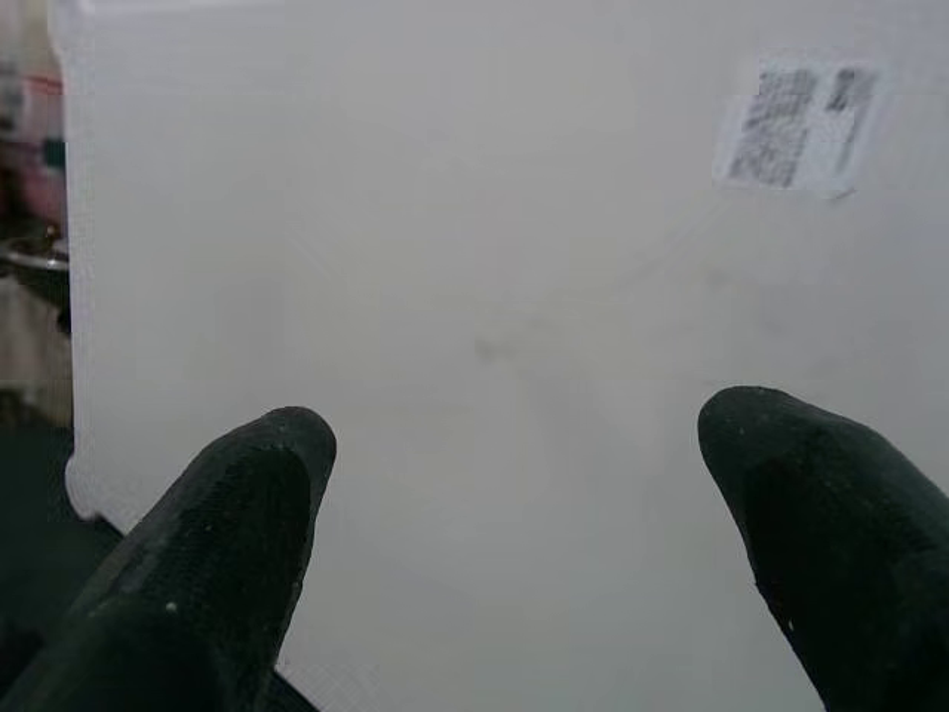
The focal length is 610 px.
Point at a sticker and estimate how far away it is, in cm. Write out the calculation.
Location: (798, 126)
Opposite edges: (792, 189), (808, 62)
Apparent size = √((808 - 792)² + (189 - 62)²) = 128 px
Physical size ≈ 5.1 cm
Depth = focal length × physical size / apparent size = 610 × 5.1 / 128 = 24.3 cm
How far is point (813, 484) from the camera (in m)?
0.075
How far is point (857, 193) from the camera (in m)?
0.244
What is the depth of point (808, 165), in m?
0.252
